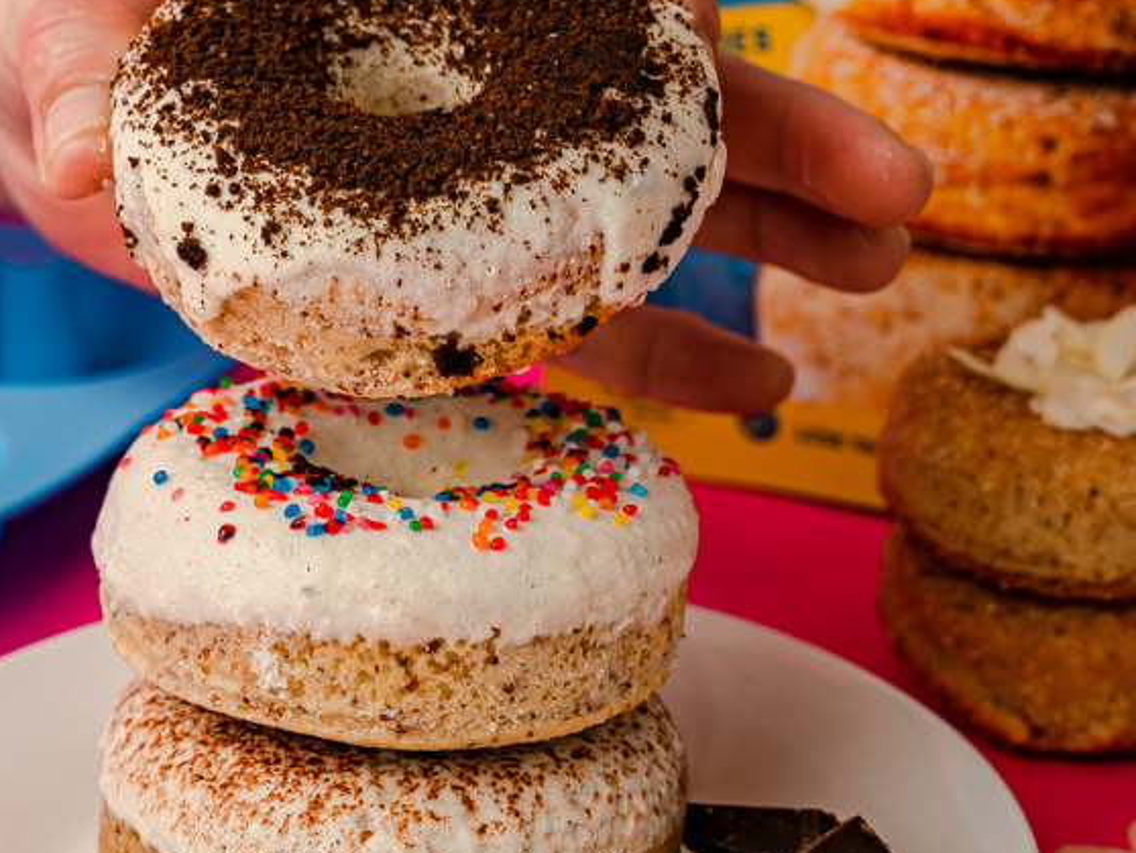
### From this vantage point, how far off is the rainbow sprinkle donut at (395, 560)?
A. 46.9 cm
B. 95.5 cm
A. 46.9 cm

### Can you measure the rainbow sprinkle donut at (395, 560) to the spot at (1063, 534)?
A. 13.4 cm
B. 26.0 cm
A. 13.4 cm

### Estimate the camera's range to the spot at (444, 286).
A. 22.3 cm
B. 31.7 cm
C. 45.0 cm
C. 45.0 cm

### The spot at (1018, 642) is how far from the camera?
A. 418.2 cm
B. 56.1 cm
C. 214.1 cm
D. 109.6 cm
B. 56.1 cm

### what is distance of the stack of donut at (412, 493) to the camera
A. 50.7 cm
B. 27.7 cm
A. 50.7 cm

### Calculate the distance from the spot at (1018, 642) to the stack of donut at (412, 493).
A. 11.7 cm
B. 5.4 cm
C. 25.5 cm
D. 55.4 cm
A. 11.7 cm

